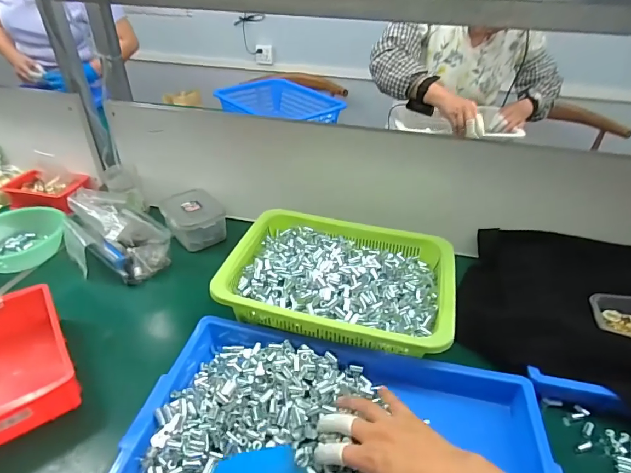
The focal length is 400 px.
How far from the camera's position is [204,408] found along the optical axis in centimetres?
43.0

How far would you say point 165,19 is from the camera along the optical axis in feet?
6.201

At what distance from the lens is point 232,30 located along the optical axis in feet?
6.555

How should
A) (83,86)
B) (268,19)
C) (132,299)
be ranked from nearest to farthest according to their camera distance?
(132,299), (83,86), (268,19)

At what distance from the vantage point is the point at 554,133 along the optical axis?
185.5 centimetres

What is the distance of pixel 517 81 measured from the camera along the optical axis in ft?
4.190

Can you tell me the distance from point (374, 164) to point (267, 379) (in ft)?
1.934

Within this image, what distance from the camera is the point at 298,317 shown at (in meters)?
0.520

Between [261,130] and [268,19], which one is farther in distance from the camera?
[268,19]

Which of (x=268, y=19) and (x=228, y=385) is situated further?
(x=268, y=19)

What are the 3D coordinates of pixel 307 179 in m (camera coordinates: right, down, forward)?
(-0.021, -0.136, 0.954)

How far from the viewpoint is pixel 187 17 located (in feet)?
6.343

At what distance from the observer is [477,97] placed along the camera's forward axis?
4.078 ft

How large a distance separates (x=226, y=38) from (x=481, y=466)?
213.7 centimetres

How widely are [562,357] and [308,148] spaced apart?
633 millimetres

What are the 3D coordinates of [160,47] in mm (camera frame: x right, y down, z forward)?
(-760, -924, 1933)

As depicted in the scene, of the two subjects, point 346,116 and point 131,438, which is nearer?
point 131,438

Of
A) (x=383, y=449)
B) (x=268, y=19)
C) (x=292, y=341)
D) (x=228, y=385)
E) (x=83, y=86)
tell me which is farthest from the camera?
(x=268, y=19)

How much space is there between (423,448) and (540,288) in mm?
364

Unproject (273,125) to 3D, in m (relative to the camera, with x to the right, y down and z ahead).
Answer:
(-0.097, -0.251, 0.902)

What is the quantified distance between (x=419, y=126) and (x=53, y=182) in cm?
96.0

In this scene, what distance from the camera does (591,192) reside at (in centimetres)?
62.1

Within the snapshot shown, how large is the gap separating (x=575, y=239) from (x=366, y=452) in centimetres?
45.6
